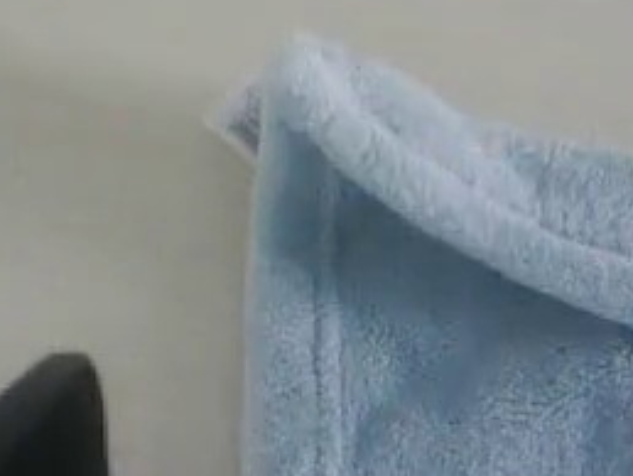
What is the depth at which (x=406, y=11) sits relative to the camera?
0.35 meters

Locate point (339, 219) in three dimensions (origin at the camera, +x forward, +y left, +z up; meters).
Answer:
(0.317, -0.006, 0.005)

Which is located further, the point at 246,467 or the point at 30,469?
the point at 246,467

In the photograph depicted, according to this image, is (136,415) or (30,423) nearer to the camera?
(30,423)

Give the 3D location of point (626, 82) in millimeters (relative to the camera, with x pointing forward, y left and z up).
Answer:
(344, -90, 45)

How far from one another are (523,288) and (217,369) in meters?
0.08

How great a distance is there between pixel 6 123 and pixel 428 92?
11.5cm

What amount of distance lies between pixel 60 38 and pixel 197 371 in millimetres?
102

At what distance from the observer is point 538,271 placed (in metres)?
0.32

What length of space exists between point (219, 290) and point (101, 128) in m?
0.06

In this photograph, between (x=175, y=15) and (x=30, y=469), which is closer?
(x=30, y=469)

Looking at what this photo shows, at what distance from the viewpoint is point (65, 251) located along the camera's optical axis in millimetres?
312

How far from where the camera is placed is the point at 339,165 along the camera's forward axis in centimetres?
32.0

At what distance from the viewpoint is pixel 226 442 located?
297 millimetres

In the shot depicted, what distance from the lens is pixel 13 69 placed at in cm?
33.0

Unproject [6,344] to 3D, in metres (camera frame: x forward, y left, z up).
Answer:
(0.303, 0.076, -0.026)

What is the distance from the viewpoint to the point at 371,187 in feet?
1.05

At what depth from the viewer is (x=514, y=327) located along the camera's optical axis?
0.31m

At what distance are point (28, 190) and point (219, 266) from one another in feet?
0.18

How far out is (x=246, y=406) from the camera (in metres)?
0.30

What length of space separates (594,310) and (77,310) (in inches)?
5.23
